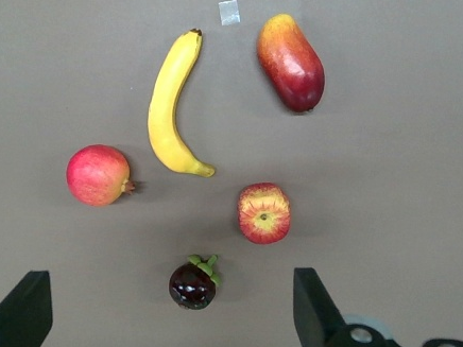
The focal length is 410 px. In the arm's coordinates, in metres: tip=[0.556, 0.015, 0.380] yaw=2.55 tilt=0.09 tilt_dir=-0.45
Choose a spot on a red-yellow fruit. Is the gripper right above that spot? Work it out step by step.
Red-yellow fruit: at (293, 66)
Where the gripper would land: (218, 140)
Error right in the image: about 0.091 m
Error up in the image: about 0.095 m
Image right, in the arm's axes = (cos(yaw), sin(yaw)) = (cos(2.55), sin(2.55)) = (-0.830, 0.558)
Image up, in the arm's axes = (-sin(yaw), cos(yaw)) = (-0.558, -0.830)
Move = error right * image right + error up * image up = 0.091 * (-0.830, 0.558) + 0.095 * (-0.558, -0.830) = (-0.129, -0.028) m
New position = tip + move = (0.556, 0.015) + (-0.129, -0.028) = (0.427, -0.013) m
Length of the move = sqrt((-0.129)^2 + (-0.028)^2) = 0.132 m
Lined up (within 0.02 m)? 0.132 >= 0.02, so no
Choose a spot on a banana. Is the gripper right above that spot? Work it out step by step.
Banana: at (170, 150)
Where the gripper would land: (218, 140)
Error right in the image: about -0.058 m
Error up in the image: about -0.007 m
Image right, in the arm's axes = (cos(yaw), sin(yaw)) = (cos(2.55), sin(2.55)) = (-0.830, 0.558)
Image up, in the arm's axes = (-sin(yaw), cos(yaw)) = (-0.558, -0.830)
Move = error right * image right + error up * image up = -0.058 * (-0.830, 0.558) + (-0.007) * (-0.558, -0.830) = (0.052, -0.027) m
New position = tip + move = (0.556, 0.015) + (0.052, -0.027) = (0.608, -0.012) m
Length of the move = sqrt(0.052^2 + (-0.027)^2) = 0.059 m
Lined up (within 0.02 m)? 0.059 >= 0.02, so no
